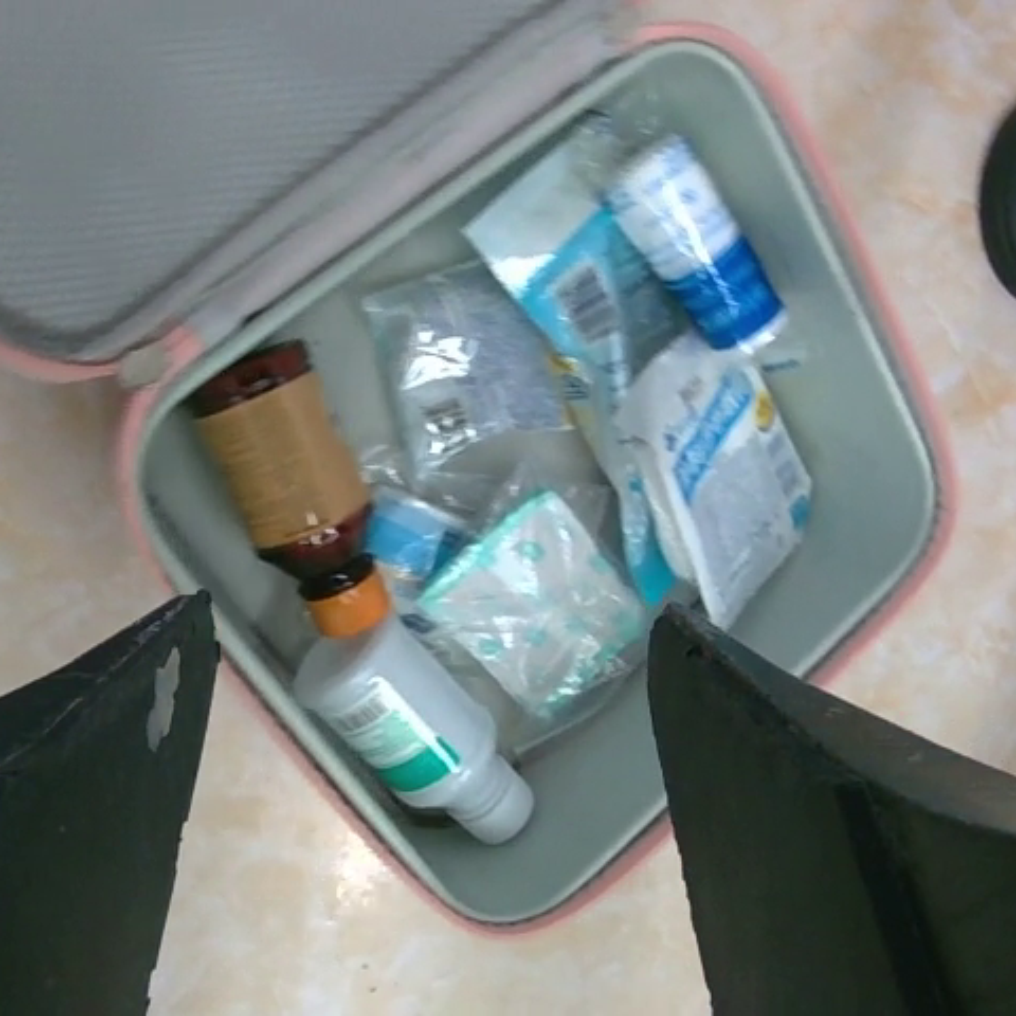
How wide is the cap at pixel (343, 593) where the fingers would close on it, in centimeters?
2.7 centimeters
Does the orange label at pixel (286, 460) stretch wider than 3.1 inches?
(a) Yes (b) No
b
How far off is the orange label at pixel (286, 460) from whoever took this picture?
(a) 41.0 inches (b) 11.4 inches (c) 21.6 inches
b
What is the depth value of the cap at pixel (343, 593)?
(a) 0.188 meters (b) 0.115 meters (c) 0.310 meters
c
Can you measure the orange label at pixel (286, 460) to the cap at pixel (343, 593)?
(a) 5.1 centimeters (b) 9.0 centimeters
a
